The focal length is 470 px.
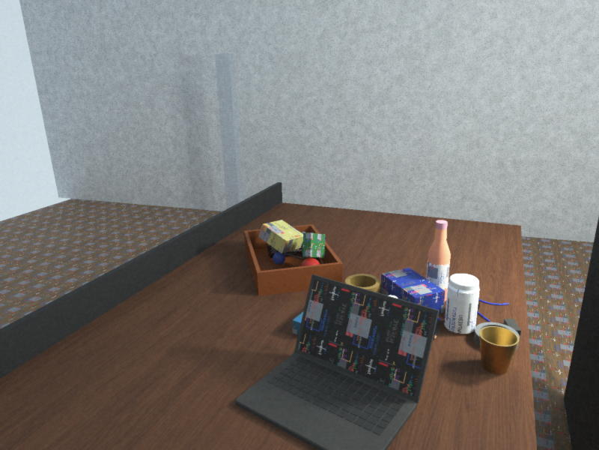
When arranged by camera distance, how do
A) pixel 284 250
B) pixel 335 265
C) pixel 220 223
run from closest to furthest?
pixel 335 265
pixel 284 250
pixel 220 223

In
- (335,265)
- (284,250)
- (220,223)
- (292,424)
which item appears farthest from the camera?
(220,223)

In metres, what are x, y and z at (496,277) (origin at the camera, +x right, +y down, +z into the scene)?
(0.616, 0.165, 1.458)

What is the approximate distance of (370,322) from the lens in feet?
3.260

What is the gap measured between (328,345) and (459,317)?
1.134 ft

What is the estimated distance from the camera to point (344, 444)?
81.9 centimetres

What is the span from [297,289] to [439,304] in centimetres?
41.1

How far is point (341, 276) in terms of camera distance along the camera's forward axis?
142.1cm

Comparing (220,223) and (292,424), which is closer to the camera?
(292,424)

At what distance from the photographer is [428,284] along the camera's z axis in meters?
1.277

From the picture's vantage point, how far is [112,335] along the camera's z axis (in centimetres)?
119.6

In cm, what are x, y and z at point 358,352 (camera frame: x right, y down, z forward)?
(12.6, 27.2, 99.8)

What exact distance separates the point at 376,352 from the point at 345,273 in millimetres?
553

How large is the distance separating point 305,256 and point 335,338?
45.1 cm

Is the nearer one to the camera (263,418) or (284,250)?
(263,418)

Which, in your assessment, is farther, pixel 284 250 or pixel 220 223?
pixel 220 223

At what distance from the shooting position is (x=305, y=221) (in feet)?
6.660

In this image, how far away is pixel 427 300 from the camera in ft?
4.024

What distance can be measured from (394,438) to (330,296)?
32.6cm

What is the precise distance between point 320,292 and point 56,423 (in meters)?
0.593

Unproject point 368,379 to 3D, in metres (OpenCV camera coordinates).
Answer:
(0.145, 0.323, 0.977)

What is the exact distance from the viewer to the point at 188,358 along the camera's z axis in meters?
1.092

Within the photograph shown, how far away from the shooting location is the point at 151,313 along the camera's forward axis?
1.298 m
